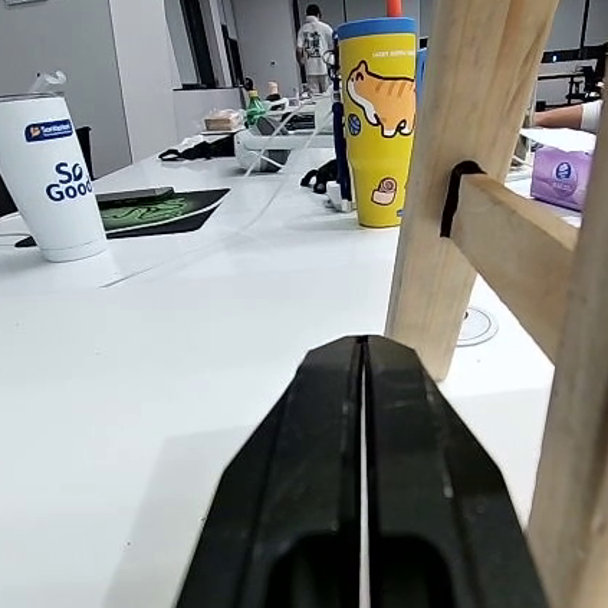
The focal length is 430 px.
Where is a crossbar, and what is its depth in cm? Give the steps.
Location: (521, 250)
Opposite edges: (485, 280), (559, 214)
Size in the image = sqrt((559 - 485)^2 + (280 - 214)^2) = 99 px
Real size: about 2.6 cm
Distance from the camera = focal length * real size / size in the image = 430 * 2.6 / 99 = 11.3 cm
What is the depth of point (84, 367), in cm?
28.6
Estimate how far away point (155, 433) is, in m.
0.221
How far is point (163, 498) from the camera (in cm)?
18.5
